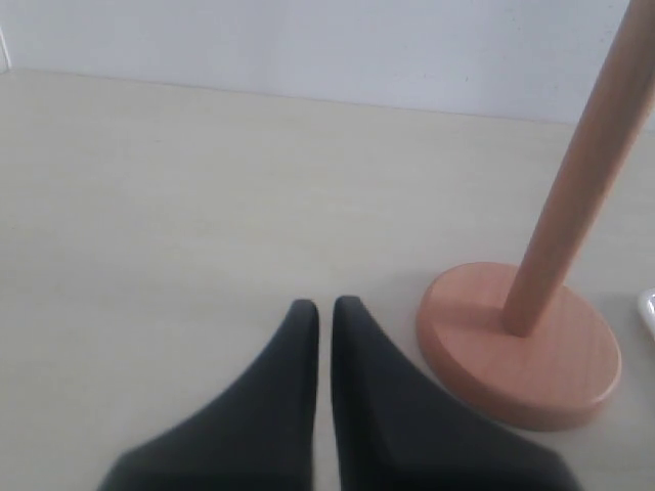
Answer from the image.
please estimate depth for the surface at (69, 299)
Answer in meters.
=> 0.355 m.
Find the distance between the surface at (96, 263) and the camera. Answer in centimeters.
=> 38.7 cm.
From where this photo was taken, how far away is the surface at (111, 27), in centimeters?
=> 64.3 cm.
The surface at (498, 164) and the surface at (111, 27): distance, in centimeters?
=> 50.5 cm.
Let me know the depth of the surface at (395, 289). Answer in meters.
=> 0.386 m.
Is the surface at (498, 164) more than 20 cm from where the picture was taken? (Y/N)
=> Y.
